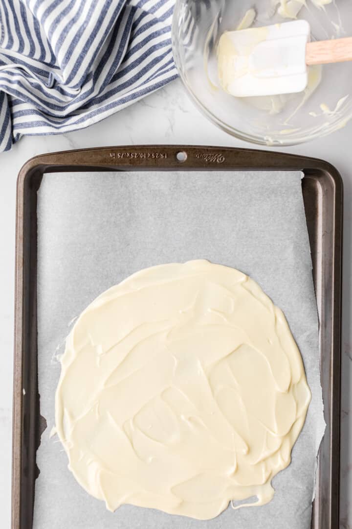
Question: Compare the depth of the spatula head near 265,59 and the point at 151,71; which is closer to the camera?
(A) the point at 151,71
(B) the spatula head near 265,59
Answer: B

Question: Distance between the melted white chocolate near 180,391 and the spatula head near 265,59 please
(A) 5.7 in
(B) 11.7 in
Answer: B

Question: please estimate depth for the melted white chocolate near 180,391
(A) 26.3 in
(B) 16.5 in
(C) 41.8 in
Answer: A

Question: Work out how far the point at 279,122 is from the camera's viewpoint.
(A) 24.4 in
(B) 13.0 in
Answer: A

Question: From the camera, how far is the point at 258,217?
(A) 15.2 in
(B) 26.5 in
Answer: B

